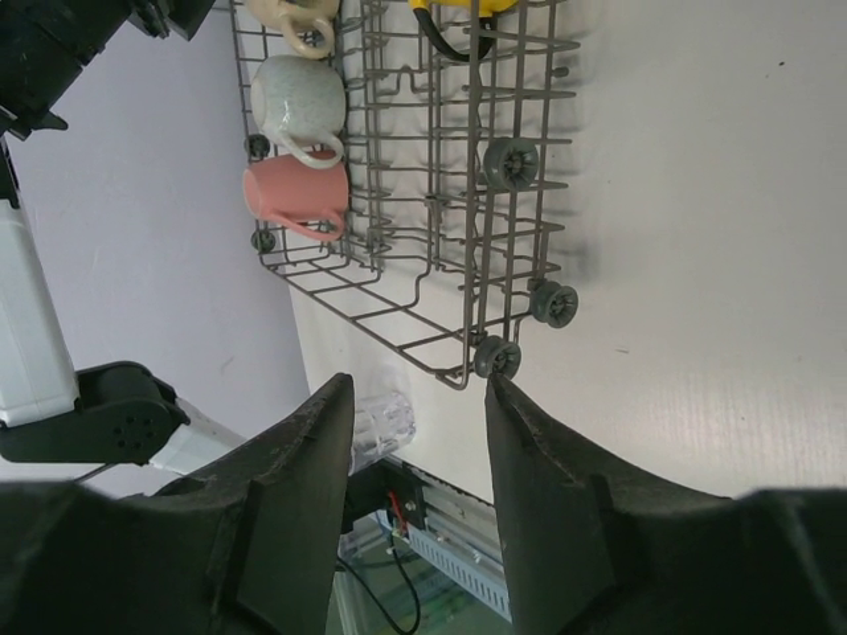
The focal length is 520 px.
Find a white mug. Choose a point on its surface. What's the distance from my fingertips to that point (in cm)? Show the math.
Where the fingertips would meet: at (421, 375), depth ≈ 14.9 cm
White mug: at (298, 99), depth ≈ 54.0 cm
Forward = object depth - fingertip depth = 54.0 - 14.9 = 39.1 cm
Right of the fingertips ≈ -13.4 cm
Down from the fingertips ≈ -24.5 cm
Total distance = √(forward² + right² + down²) = √(39.1² + (-13.4)² + (-24.5)²) = 48.0 cm
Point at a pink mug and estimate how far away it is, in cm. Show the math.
Position in the image: (293, 195)
Edge pixels: (244, 187), (347, 205)
Span in the image = √((347 - 244)² + (205 - 187)²) = 105 px
Physical span ≈ 11.9 cm
Distance = focal length × physical span / span in the image = 520 × 11.9 / 105 = 58.9 cm
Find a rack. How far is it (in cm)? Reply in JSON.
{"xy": [437, 228], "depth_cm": 48.9}
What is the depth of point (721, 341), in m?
0.299
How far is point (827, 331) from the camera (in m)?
0.254
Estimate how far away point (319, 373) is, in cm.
85.9
